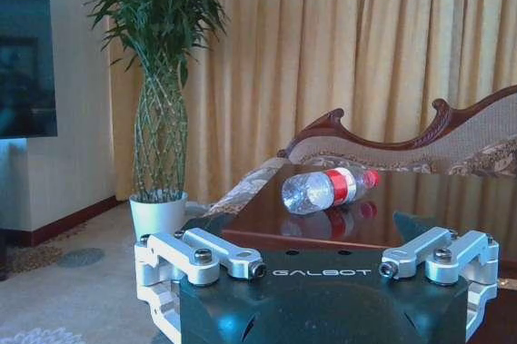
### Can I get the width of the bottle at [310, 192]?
Approximately 2.2 in.

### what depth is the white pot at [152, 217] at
About 79.0 in.

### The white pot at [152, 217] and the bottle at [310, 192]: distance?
Around 67.2 in, point to point.

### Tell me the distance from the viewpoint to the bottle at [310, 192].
Close to 21.9 in.

